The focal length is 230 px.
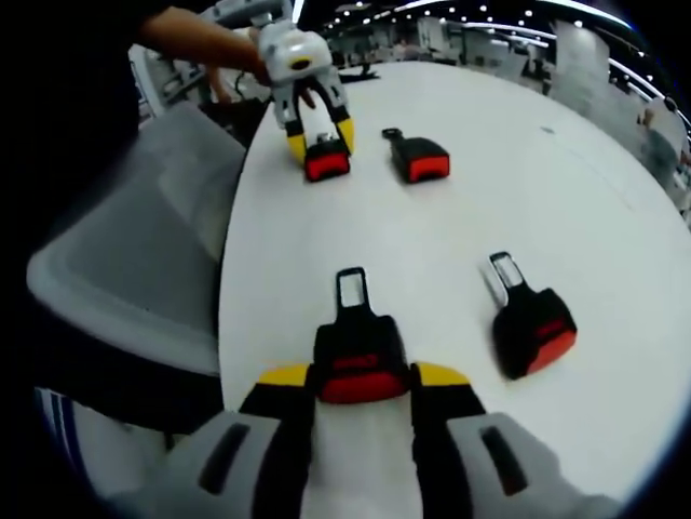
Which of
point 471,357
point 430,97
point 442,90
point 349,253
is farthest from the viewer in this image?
point 442,90

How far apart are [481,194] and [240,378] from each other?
270mm

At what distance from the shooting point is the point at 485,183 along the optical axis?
0.21 m

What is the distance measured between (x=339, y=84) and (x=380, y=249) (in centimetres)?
23.1

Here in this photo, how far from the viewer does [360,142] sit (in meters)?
0.31

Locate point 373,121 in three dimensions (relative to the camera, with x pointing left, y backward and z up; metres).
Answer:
(-0.036, -0.355, 0.259)

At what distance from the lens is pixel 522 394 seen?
0.10 m

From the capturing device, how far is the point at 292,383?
0.08 meters

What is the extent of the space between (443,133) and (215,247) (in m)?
0.36

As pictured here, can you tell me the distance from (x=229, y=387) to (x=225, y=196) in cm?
27.6

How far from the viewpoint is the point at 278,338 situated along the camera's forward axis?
0.496ft

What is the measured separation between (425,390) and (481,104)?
23.64 inches

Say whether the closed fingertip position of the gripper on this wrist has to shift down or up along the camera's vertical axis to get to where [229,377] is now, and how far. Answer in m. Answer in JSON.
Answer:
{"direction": "down", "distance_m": 0.024}

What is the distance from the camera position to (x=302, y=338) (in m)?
0.15

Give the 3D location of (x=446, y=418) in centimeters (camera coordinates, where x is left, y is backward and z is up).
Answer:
(-3.1, -5.8, -5.2)

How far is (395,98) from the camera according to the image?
0.45 meters

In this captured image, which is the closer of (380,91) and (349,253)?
(349,253)

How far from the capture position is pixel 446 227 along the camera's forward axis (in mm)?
181

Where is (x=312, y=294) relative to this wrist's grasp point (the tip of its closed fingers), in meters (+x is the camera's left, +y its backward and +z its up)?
(0.035, -0.042, 0.039)

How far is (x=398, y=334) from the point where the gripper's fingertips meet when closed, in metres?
0.03

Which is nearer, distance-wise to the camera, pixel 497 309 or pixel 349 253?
pixel 497 309

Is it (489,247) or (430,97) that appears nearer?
(489,247)

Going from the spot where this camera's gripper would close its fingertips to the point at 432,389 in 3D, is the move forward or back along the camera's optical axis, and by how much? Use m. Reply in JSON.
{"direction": "back", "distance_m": 0.047}

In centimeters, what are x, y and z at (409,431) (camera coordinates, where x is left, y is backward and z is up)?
(-3.2, -10.1, -9.6)

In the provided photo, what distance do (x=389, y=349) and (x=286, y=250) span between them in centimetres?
13.0

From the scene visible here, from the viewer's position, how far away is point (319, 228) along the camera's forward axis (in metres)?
0.21

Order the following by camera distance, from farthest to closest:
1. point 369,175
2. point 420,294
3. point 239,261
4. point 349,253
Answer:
point 369,175 → point 239,261 → point 349,253 → point 420,294
